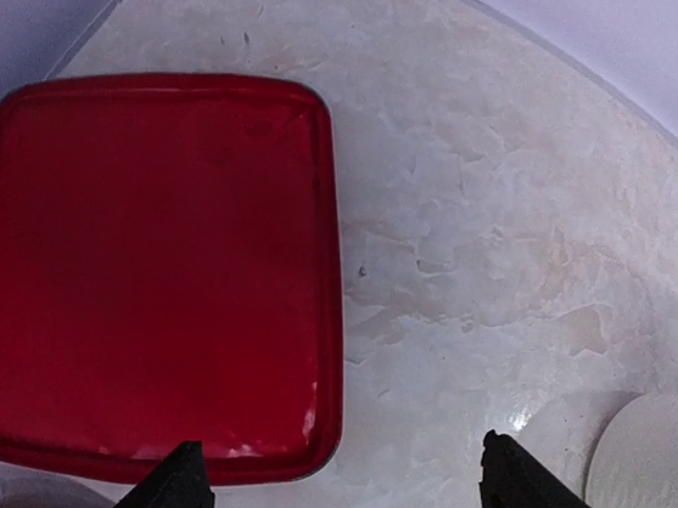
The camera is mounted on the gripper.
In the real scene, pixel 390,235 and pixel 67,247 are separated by 6.0 inches, point to point.
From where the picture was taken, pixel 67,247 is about 6.7 inches away.
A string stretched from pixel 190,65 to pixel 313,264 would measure 5.0 inches.
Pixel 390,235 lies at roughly 8.0 inches from the camera.
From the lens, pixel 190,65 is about 8.1 inches away.
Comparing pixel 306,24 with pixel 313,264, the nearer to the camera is pixel 313,264.
